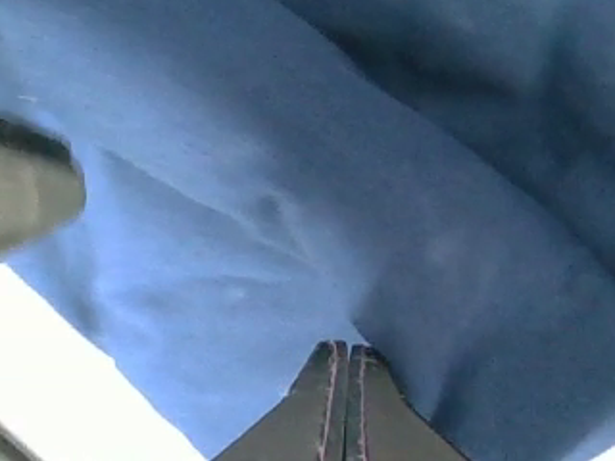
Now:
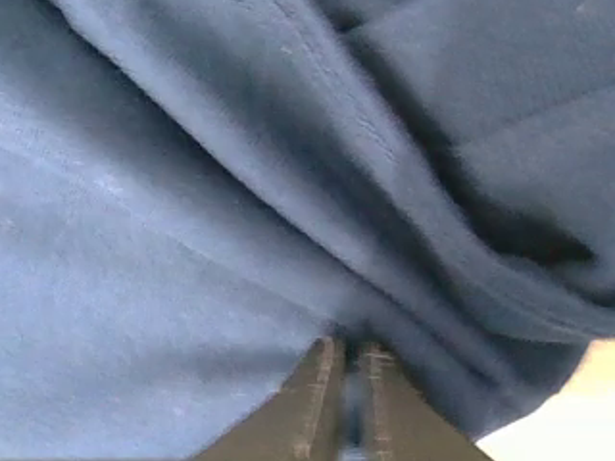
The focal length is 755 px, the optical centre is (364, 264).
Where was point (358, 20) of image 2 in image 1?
out of view
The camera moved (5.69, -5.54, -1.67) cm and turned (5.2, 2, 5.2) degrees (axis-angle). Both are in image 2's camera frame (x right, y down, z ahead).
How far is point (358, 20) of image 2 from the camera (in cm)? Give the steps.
In image 1: out of view, so can't triangulate
Depth ≈ 12.3 cm
